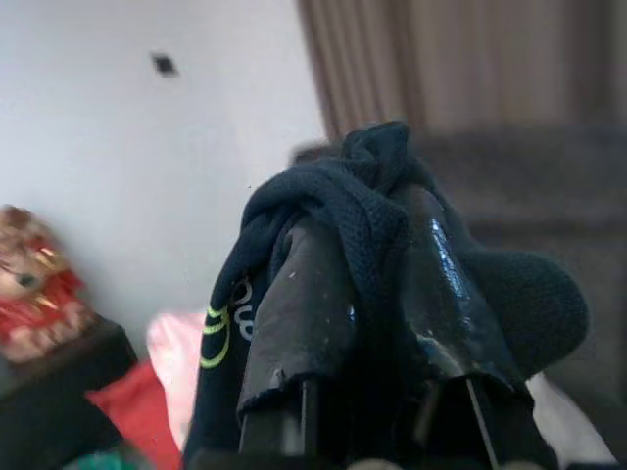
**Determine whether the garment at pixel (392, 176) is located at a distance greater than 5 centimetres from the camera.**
Yes

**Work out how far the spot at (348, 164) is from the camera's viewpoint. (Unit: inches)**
3.8 inches

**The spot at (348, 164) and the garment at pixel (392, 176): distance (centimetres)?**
1.3 centimetres

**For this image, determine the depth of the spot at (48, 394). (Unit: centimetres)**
82.7 centimetres

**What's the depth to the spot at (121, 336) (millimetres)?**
895 millimetres

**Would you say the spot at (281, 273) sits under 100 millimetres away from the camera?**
Yes

